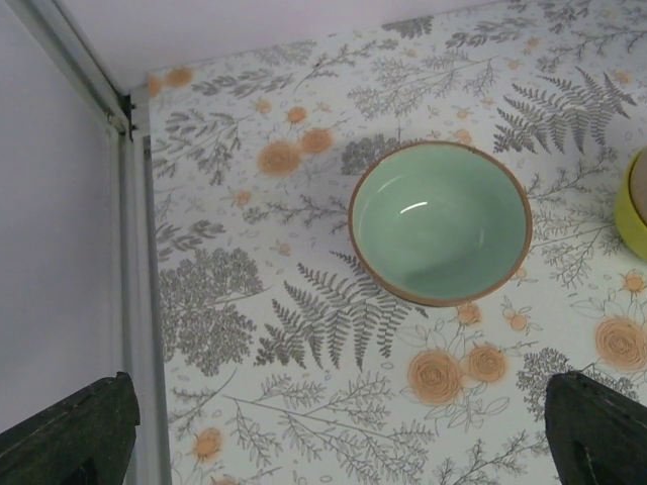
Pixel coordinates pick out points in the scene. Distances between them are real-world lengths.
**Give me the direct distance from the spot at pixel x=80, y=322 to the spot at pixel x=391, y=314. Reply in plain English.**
Just about 10 inches.

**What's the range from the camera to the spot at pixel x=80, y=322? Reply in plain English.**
Roughly 15 inches from the viewpoint.

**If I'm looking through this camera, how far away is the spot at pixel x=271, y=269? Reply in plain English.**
The spot at pixel x=271, y=269 sits about 15 inches away.

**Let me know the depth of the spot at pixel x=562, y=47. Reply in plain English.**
I'd estimate 18 inches.

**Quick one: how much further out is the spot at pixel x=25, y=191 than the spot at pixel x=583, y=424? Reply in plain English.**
The spot at pixel x=25, y=191 is farther by 10 inches.

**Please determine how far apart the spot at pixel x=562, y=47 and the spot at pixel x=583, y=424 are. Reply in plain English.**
Looks like 19 inches.

